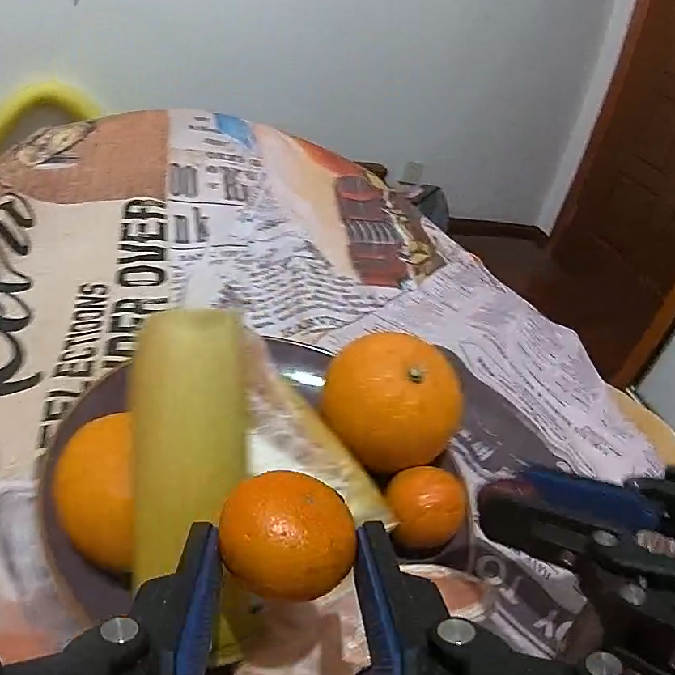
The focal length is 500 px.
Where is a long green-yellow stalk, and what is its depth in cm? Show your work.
Position in the image: (187, 440)
Endpoints: (134, 449), (246, 447)
Size in pixels = √((246 − 134)² + (449 − 447)²) = 112 px
Actual size ≈ 3.3 cm
Distance from the camera = focal length × actual size ÷ size in pixels = 500 × 3.3 ÷ 112 = 14.7 cm
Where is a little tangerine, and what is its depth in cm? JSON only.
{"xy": [426, 507], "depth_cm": 20.4}
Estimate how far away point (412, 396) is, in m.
0.211
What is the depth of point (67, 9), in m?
0.865
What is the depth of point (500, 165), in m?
1.804
